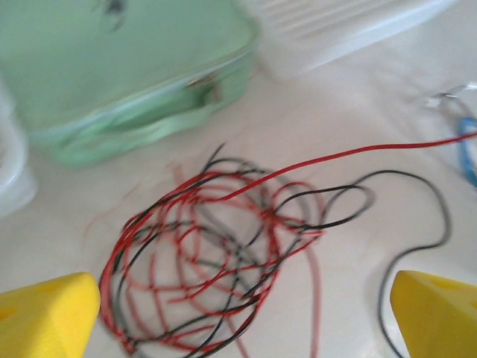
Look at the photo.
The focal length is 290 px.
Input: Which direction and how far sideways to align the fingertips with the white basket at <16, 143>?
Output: left: 16.8 centimeters
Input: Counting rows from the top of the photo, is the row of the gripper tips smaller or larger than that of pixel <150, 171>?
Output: larger
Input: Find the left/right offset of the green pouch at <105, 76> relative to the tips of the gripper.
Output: left: 12.2 centimeters
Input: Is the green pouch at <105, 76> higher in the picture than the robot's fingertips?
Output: yes
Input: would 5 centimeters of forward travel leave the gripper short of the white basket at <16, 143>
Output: yes
